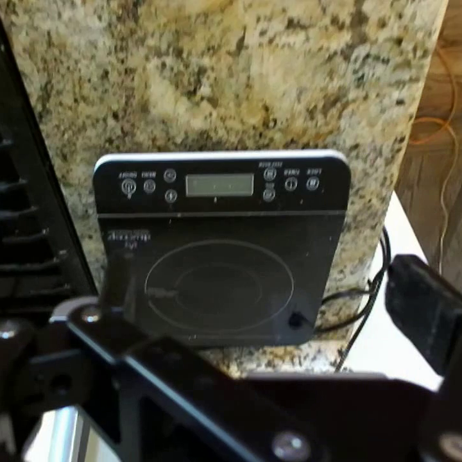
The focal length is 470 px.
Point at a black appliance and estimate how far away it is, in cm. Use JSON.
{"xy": [225, 219], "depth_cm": 55.3}
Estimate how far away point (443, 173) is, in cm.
168.4
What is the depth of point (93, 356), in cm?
10.4
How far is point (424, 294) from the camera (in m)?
0.137
